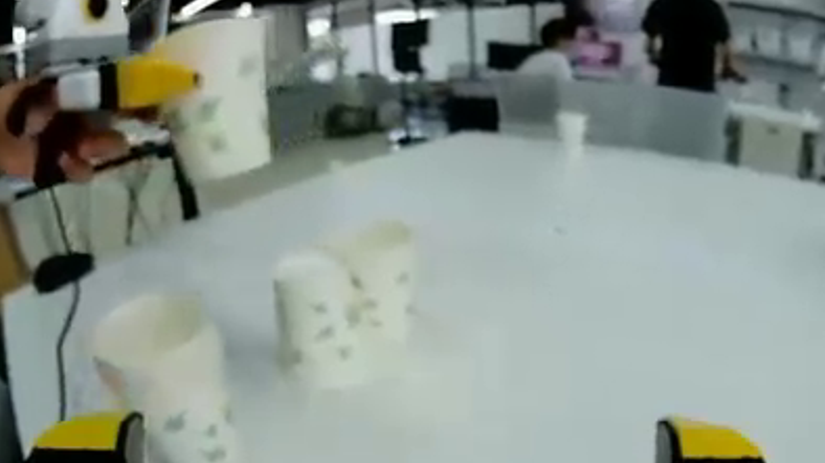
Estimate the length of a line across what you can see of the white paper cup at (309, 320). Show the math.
Physical size ≈ 5.9 cm
Endpoints: (276, 323), (360, 316)
Apparent size = √((360 − 276)² + (323 − 316)²) = 84 px
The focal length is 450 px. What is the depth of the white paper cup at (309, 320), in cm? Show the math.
Depth = focal length × physical size ÷ apparent size = 450 × 5.9 ÷ 84 = 31.6 cm
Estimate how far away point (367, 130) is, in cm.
546.7
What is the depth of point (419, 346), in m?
0.342
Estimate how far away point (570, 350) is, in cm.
31.5
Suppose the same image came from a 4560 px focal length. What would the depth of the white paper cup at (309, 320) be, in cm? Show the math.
Depth = focal length × physical size ÷ apparent size = 4560 × 5.9 ÷ 84 = 320.3 cm
